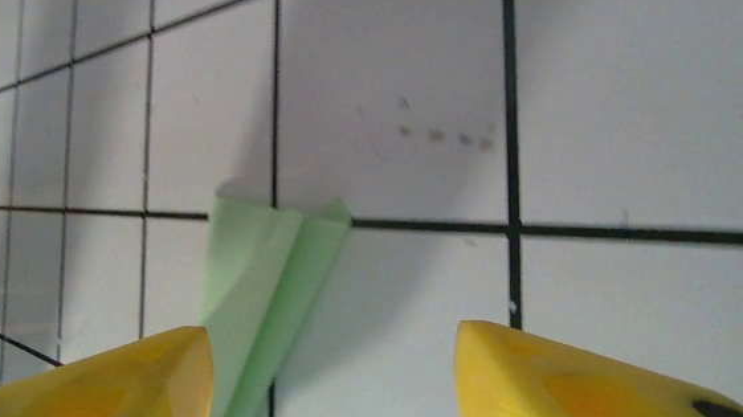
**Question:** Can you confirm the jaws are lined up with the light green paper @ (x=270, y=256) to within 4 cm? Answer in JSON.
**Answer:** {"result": false}

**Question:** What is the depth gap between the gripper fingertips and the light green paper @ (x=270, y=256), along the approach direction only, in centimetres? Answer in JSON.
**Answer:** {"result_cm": 10.8}

